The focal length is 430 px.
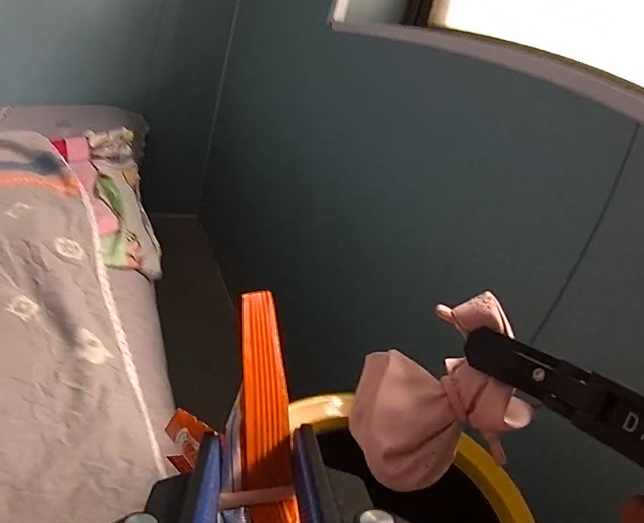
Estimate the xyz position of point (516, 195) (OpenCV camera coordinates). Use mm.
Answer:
(218, -80, 439)

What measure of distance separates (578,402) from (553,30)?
0.681 metres

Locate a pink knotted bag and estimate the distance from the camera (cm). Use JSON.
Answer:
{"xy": [407, 422], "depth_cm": 17.0}

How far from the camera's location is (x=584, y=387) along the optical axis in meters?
0.119

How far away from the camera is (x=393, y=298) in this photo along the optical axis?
63.1 cm

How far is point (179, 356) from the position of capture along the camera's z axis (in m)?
1.052

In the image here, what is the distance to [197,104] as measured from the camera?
1538mm

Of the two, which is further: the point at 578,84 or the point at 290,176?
the point at 290,176

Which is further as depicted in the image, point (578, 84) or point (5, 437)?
point (578, 84)

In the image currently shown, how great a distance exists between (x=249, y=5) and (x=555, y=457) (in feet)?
4.976

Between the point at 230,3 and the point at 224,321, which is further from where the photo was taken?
the point at 230,3

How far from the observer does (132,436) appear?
30.8 cm

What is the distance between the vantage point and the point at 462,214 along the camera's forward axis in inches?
20.22

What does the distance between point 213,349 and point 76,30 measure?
1240 mm

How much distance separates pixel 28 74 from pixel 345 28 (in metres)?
1.188

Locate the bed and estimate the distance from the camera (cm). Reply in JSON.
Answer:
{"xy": [12, 255], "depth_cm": 43.8}

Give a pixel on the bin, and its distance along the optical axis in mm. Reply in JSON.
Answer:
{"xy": [511, 491], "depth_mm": 299}

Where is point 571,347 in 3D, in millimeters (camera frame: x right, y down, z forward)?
(252, 72, 367)

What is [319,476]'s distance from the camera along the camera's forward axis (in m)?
0.088

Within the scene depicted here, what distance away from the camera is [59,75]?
1243 millimetres
